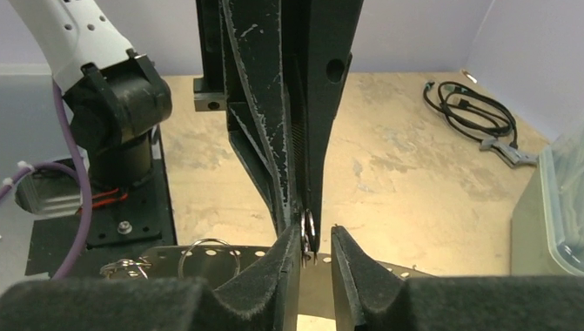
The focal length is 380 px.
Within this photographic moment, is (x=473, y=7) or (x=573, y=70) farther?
(x=473, y=7)

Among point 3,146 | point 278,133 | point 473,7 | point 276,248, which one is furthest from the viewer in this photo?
point 473,7

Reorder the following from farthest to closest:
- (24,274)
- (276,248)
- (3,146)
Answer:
(3,146)
(24,274)
(276,248)

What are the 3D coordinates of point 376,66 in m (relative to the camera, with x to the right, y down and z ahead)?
(0.191, -0.223, 0.836)

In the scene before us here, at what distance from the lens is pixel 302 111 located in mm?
155

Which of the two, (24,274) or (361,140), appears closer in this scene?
(24,274)

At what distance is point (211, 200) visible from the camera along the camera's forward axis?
0.465 metres

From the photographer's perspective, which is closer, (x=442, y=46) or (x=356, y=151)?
(x=356, y=151)

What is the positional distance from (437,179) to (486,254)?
13.8cm

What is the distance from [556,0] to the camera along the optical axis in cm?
68.7

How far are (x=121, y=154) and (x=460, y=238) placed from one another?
414 mm

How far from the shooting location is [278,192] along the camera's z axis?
0.159m

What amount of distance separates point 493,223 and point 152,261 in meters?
0.482

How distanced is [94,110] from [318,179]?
276 mm

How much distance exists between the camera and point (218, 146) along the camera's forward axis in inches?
21.40

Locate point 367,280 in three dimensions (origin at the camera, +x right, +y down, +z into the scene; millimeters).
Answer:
(17, 26, 84)

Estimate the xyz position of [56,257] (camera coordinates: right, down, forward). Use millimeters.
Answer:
(-222, 87, 375)

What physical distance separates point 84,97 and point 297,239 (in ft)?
1.034

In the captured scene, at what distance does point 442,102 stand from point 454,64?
264 mm

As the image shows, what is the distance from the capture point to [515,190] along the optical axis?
22.30 inches

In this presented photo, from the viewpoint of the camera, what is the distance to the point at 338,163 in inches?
21.83

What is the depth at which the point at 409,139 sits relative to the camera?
2.065ft

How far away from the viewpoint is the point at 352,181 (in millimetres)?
527
